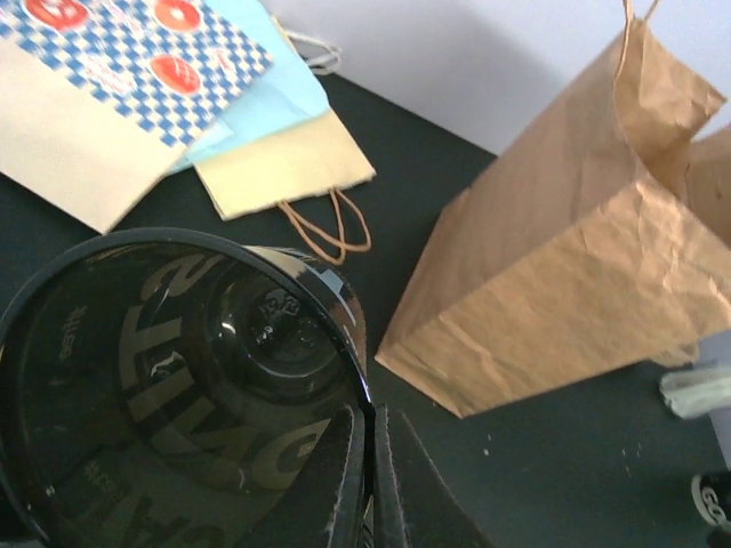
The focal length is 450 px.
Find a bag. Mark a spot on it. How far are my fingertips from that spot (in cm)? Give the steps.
Where the fingertips would meet: at (369, 431), depth ≈ 9.6 cm
Bag: at (572, 267), depth ≈ 28.9 cm
Forward = object depth − fingertip depth = 28.9 − 9.6 = 19.3 cm
Right of the fingertips ≈ 13.3 cm
Down from the fingertips ≈ -3.9 cm
Straight-line distance = √(forward² + right² + down²) = √(19.3² + 13.3² + (-3.9)²) = 23.8 cm
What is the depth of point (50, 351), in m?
0.11
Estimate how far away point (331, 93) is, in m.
0.62
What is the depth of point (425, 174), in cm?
64.7
